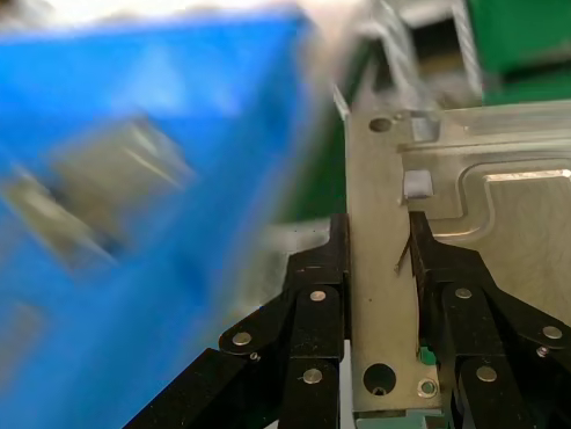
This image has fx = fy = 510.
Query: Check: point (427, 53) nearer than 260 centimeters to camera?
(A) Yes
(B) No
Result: (A) Yes
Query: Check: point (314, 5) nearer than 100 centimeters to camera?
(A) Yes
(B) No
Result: (A) Yes
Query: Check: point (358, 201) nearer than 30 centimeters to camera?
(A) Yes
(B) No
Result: (A) Yes
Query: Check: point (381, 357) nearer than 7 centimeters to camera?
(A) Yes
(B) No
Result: (B) No
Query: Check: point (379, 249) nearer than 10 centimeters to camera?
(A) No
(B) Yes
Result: (A) No
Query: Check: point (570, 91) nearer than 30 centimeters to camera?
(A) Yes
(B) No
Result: (B) No
